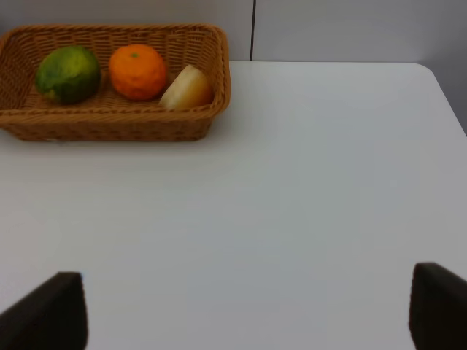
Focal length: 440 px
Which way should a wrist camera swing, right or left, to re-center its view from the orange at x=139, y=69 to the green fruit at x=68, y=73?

left

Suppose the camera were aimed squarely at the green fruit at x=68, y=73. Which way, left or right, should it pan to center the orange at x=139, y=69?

right

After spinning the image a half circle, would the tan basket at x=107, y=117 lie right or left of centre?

right

